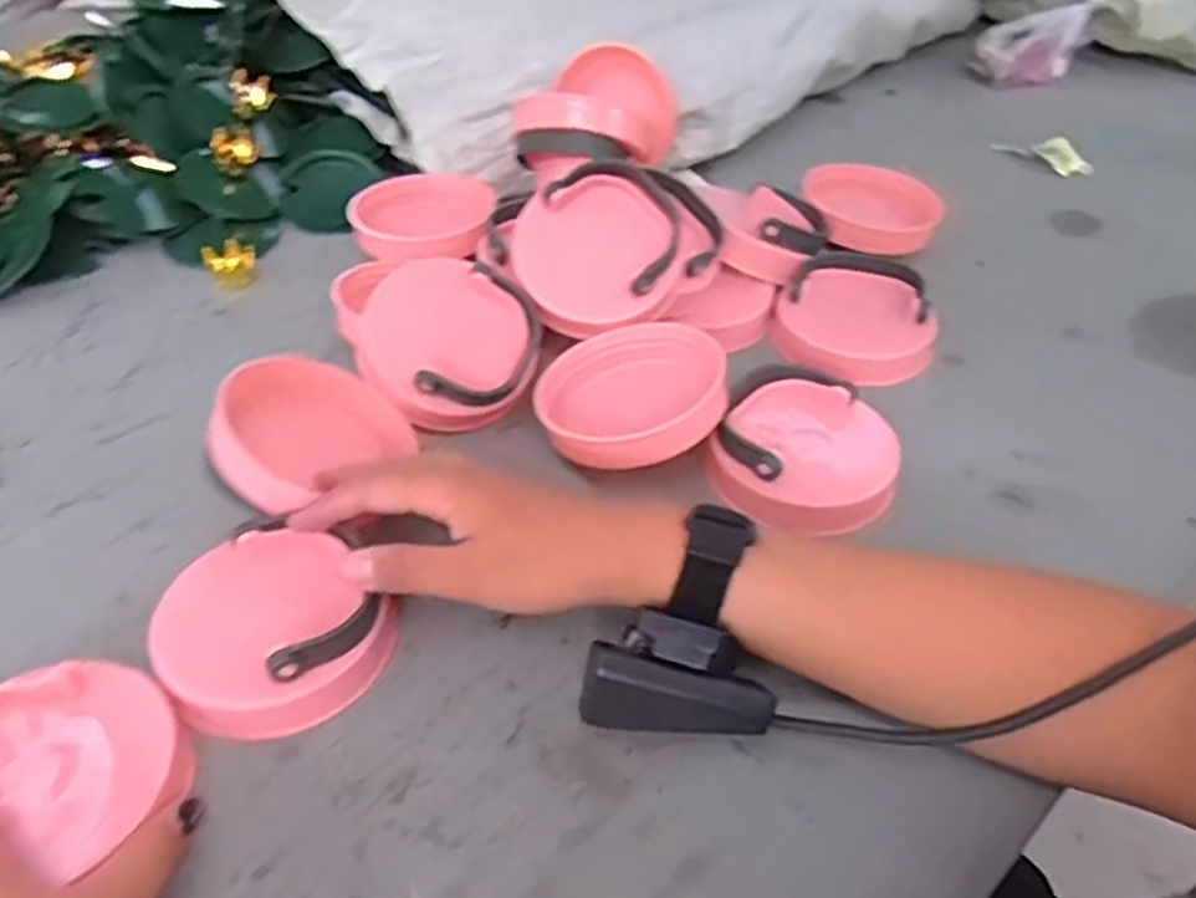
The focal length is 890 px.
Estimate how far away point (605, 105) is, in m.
0.586
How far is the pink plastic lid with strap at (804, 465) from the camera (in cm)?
45.8
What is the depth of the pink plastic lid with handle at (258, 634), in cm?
36.5
